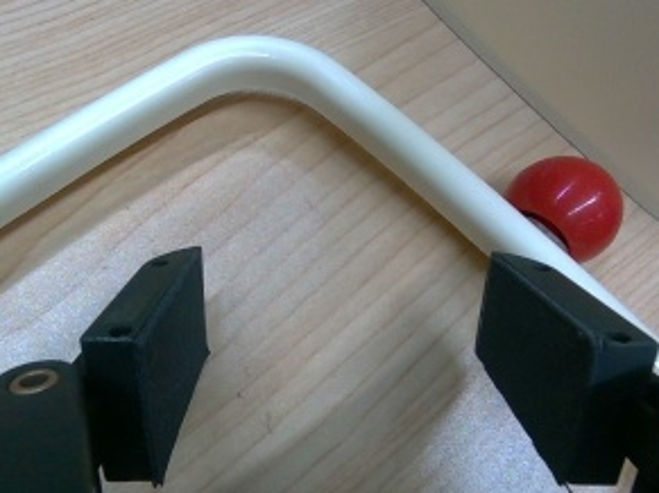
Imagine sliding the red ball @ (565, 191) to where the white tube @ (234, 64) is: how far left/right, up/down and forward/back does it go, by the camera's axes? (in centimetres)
7.2 centimetres left, 3.0 centimetres up, 0.8 centimetres forward

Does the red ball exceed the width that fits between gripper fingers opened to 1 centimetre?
yes

